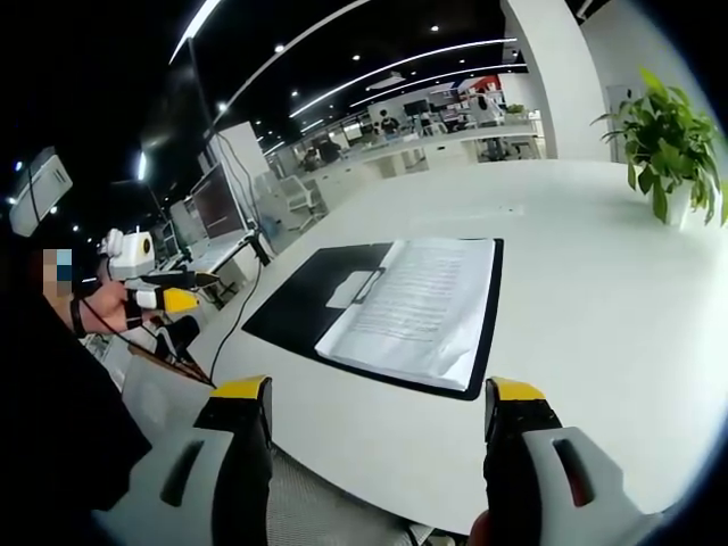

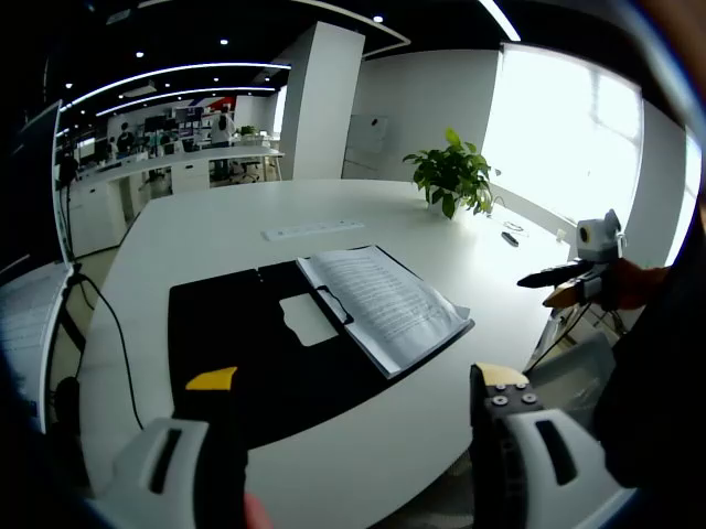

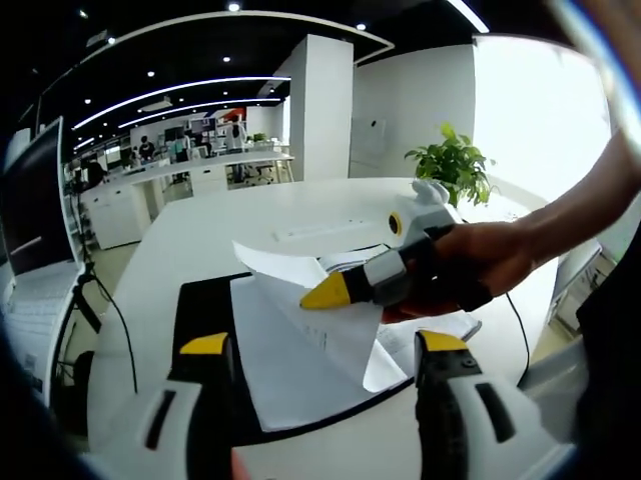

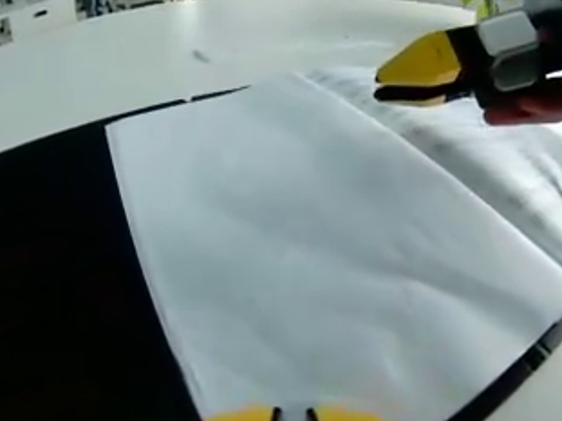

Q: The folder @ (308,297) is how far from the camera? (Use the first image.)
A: Its depth is about 47.9 cm.
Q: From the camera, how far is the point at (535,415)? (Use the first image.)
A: Maybe 7.7 cm.
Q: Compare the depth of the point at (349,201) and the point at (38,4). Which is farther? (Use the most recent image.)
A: The point at (38,4), I'd say.
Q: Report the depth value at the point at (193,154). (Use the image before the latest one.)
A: It's roughly 255.8 cm from the lens.
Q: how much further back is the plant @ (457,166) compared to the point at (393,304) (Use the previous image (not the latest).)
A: Around 48.8 cm deeper.
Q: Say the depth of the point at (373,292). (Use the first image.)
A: 39.8 cm or so.
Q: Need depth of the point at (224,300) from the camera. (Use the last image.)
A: Looks like 15.5 cm.
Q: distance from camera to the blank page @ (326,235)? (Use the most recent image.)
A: It's 18.6 cm away.
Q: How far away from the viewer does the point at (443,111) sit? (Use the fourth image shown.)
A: 31.0 cm, roughly.
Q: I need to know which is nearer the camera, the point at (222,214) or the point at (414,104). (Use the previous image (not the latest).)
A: The point at (222,214), it seems.
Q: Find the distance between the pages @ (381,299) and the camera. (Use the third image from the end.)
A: Depth: 40.2 cm.
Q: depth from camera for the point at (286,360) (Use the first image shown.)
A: I'd estimate 34.7 cm.
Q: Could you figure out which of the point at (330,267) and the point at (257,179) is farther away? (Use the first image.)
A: The point at (257,179) is further.
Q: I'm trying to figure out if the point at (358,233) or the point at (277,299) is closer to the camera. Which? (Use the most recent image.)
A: The point at (277,299) is the nearer one.
